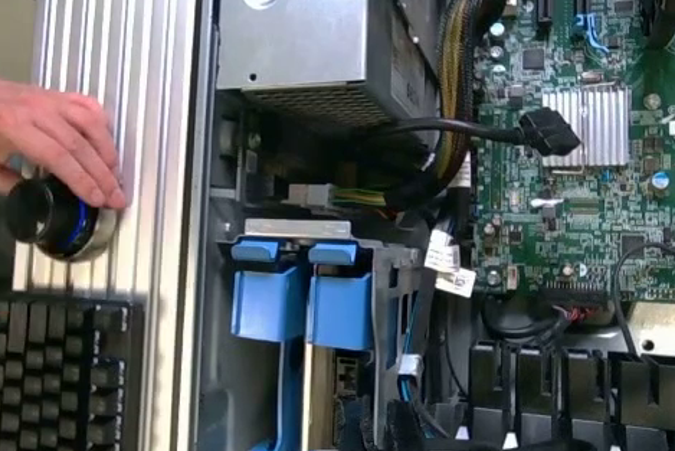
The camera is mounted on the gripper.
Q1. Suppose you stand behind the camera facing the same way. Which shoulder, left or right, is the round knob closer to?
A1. Left.

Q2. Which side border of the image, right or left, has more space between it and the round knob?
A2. Right.

